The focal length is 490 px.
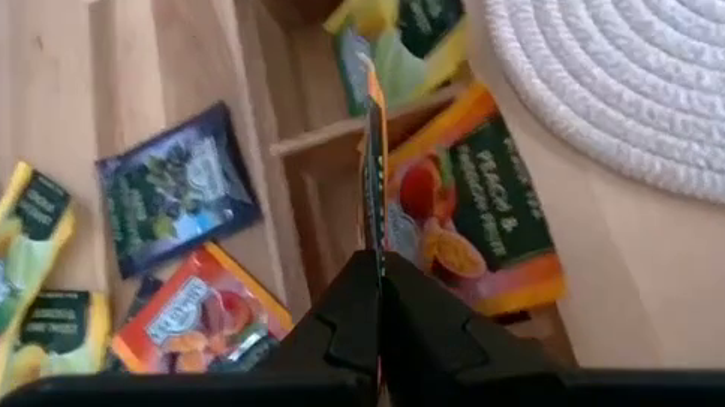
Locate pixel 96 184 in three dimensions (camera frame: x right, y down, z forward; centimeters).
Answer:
(-14.0, -1.0, 24.7)

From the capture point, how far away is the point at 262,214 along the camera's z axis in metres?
0.22

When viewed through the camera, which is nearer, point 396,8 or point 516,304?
point 516,304

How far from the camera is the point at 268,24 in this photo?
20.5 centimetres

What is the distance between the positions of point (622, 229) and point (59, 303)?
0.25 metres

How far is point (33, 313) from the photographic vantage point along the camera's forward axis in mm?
234

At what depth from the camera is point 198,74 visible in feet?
0.81

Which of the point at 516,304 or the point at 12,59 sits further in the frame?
the point at 12,59

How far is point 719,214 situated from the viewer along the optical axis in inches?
6.95

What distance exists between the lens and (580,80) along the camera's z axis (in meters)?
0.19

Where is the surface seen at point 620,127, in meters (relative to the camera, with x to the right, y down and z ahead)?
(0.097, -0.029, 0.185)

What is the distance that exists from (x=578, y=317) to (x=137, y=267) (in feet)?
0.63

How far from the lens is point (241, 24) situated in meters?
0.19

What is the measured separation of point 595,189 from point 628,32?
0.06m

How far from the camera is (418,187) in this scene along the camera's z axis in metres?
0.16

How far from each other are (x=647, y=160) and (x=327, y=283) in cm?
12.4

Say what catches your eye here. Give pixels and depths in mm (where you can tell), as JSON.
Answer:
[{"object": "orange-red tea packet", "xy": [372, 141]}, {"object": "yellow packet", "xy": [406, 8], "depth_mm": 170}, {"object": "round woven mat", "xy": [659, 51], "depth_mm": 188}]
